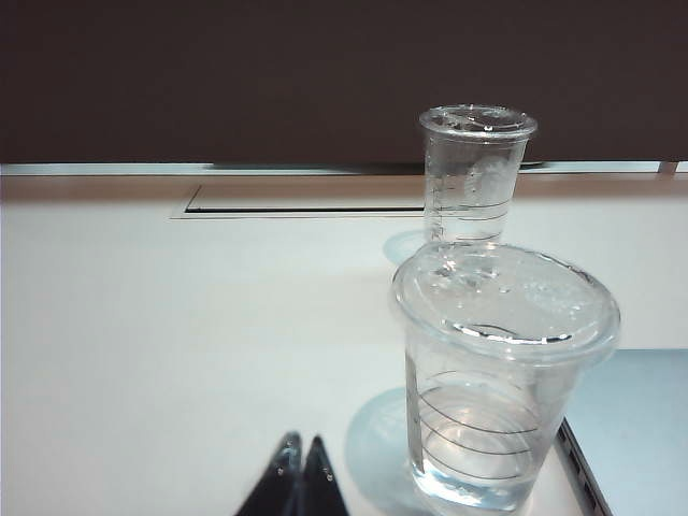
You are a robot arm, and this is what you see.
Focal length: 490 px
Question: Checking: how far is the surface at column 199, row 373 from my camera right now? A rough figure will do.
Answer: 35 cm

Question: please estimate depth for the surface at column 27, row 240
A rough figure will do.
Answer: 52 cm

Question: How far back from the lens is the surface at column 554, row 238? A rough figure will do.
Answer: 55 cm

